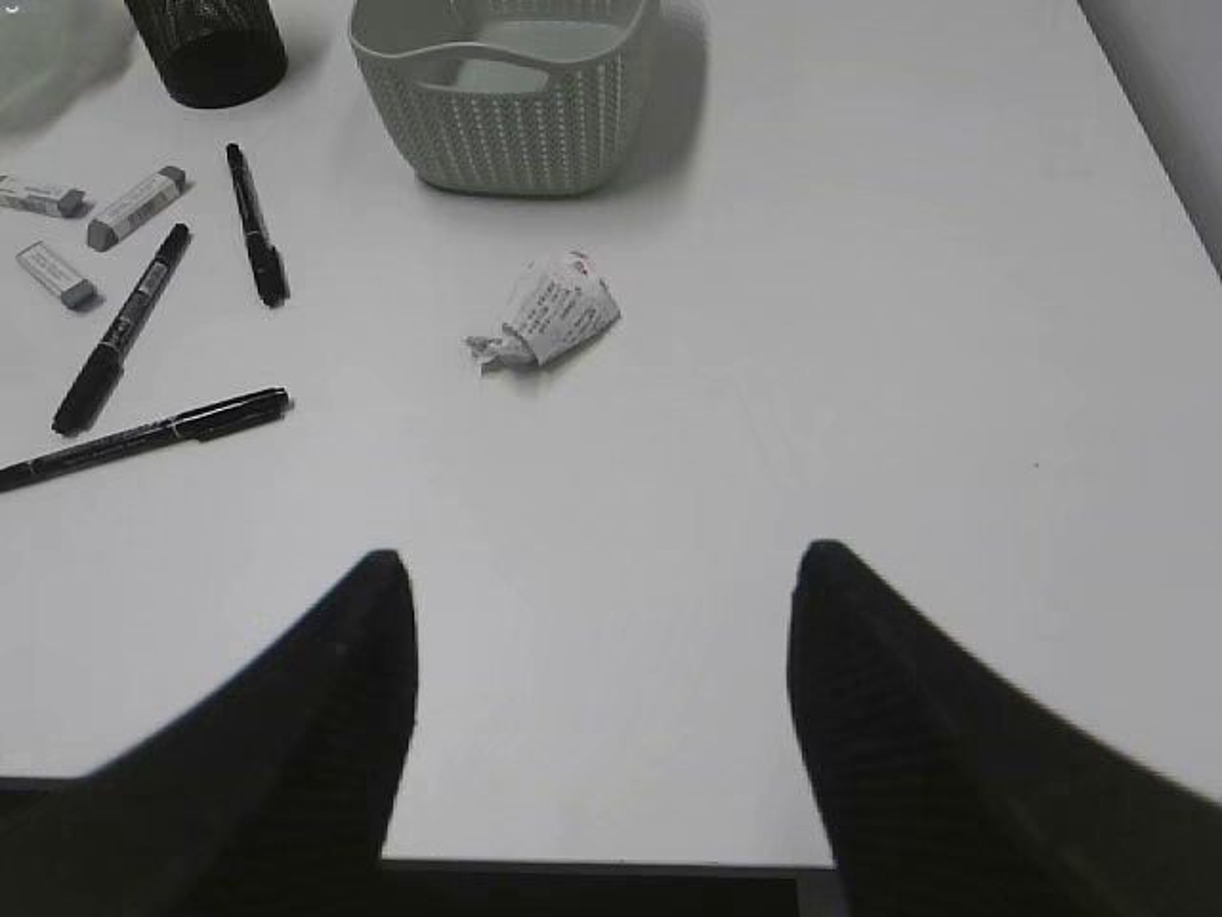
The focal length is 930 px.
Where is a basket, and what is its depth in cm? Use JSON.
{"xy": [503, 96], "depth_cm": 45.4}
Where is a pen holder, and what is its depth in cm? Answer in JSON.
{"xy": [218, 48], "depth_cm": 56.5}
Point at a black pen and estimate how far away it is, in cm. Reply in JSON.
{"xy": [264, 258], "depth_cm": 48.5}
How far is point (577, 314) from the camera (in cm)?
43.5
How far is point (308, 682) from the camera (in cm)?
8.6
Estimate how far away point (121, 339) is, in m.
0.458
